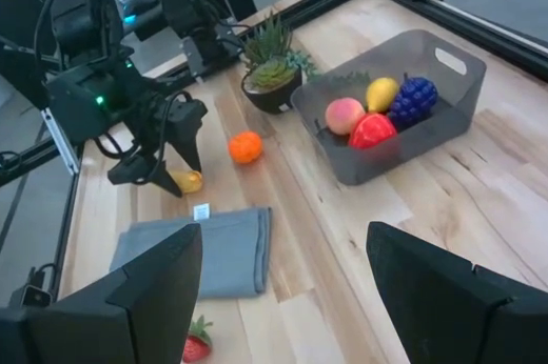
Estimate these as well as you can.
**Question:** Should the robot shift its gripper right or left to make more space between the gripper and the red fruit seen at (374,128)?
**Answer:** left

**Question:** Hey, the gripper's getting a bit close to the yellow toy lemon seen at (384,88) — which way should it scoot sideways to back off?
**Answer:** left

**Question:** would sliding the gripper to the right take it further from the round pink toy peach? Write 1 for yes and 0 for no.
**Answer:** 0

